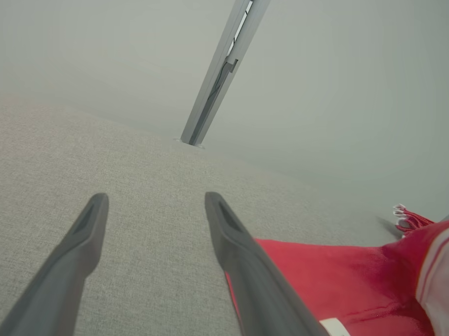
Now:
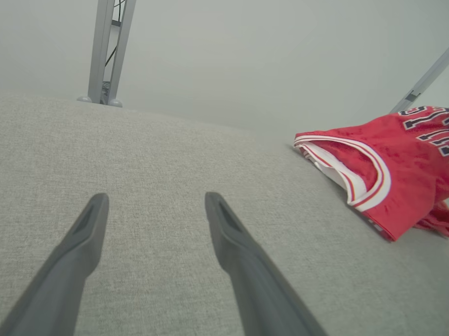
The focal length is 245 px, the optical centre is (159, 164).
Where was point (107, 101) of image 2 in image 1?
[194, 144]
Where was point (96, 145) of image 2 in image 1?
[204, 174]
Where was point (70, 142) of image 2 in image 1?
[189, 169]
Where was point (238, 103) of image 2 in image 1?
[309, 162]
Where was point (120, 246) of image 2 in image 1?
hidden
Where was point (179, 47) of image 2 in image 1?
[262, 110]
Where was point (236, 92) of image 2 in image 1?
[309, 151]
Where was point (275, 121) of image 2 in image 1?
[346, 184]
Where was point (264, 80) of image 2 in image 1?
[337, 145]
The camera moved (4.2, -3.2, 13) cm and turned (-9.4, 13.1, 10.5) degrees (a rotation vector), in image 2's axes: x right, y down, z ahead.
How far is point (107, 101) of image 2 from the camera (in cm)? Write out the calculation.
In image 1: (194, 144)
Lens distortion: small
Without the rotation = (194, 144) rotated by (9.4, -13.1, -10.5) degrees = (130, 102)
Disparity in x = 130 - 107 = 23 px
Pixels from centre = 130 - 159 = -29 px
Depth = (focal length * move right - pixels from centre * move ahead) / disparity = (245 * 4.2 - (-29) * 13) / 23 = (1029 - (-377)) / 23 = 1406 / 23 = 61.1 cm
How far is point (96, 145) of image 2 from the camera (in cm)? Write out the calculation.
In image 1: (204, 174)
Lens distortion: small
Without the rotation = (204, 174) rotated by (9.4, -13.1, -10.5) degrees = (145, 131)
Disparity in x = 145 - 96 = 49 px
Pixels from centre = 145 - 159 = -14 px
Depth = (focal length * move right - pixels from centre * move ahead) / disparity = (245 * 4.2 - (-14) * 13) / 49 = (1029 - (-182)) / 49 = 1211 / 49 = 24.7 cm
